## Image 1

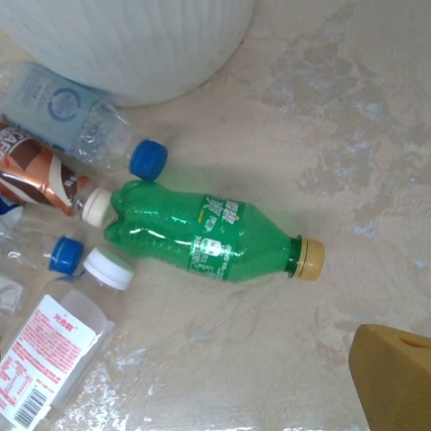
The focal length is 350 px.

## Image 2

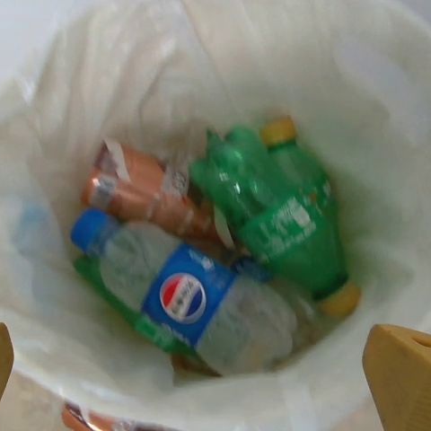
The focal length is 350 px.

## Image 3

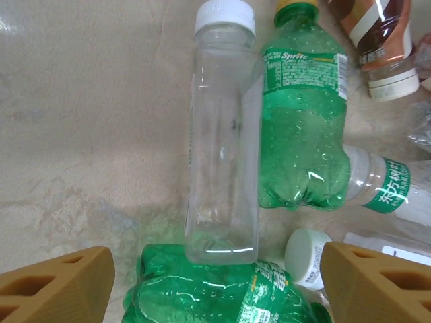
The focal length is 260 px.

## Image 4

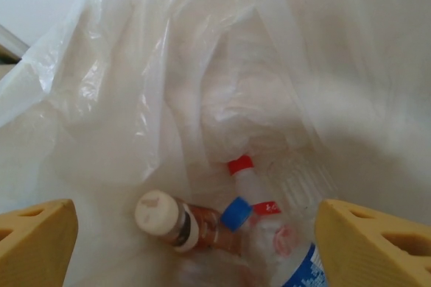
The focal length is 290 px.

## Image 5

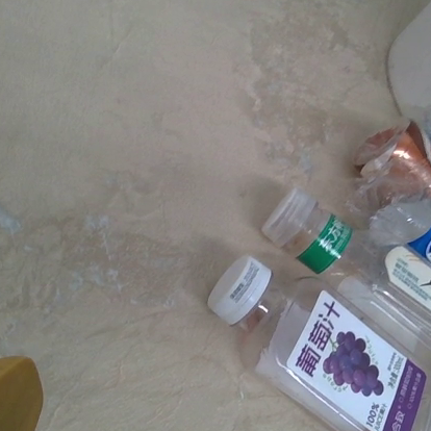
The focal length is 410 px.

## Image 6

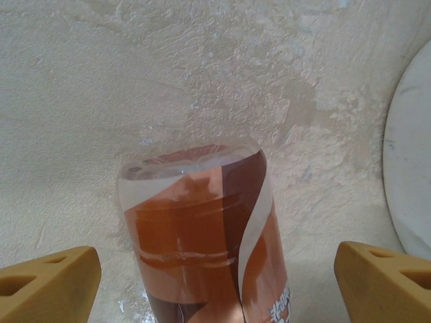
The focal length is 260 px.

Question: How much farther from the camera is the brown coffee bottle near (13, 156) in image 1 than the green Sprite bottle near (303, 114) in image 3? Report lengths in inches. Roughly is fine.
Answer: 5 in.

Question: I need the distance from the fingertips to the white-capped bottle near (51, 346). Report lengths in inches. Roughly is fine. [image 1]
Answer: 8 in.

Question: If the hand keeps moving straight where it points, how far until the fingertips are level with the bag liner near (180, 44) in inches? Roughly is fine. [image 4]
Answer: 4 in.

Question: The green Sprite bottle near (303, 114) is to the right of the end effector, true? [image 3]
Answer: Yes.

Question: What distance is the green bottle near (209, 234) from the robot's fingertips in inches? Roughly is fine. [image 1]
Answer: 6 in.

